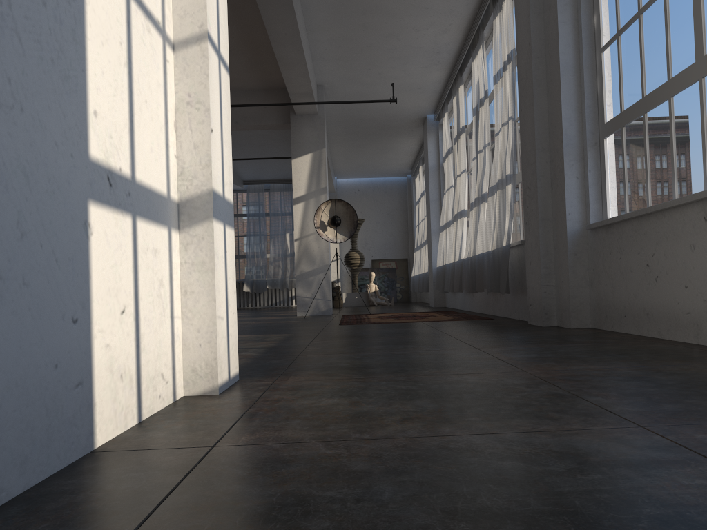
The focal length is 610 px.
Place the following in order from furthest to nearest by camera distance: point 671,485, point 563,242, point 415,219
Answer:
point 415,219, point 563,242, point 671,485

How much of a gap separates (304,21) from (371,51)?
1.40 metres

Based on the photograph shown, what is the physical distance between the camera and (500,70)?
23.8 ft

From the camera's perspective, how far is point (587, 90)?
16.8 feet

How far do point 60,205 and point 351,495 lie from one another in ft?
3.11

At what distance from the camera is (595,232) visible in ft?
16.4

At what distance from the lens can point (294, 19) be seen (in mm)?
6879

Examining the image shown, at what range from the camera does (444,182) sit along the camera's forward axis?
39.6ft

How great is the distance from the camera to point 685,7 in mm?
3764

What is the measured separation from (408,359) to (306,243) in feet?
24.1

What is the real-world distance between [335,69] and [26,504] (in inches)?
373

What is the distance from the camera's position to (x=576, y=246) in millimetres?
5183

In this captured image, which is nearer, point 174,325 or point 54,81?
point 54,81

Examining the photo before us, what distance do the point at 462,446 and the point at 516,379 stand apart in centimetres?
108

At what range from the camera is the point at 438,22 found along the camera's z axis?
27.0 feet

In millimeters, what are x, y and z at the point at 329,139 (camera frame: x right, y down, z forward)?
(-1171, -3249, 14324)

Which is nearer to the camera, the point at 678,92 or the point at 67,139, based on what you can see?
the point at 67,139

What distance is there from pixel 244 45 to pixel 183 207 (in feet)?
23.5

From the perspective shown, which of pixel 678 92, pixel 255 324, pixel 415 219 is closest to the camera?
pixel 678 92

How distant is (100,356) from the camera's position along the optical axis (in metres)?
1.62

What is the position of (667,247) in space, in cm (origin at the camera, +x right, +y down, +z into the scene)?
(182, -20, 385)

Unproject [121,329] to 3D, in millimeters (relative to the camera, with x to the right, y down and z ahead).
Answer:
(-746, 148, 1771)

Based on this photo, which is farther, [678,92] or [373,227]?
[373,227]
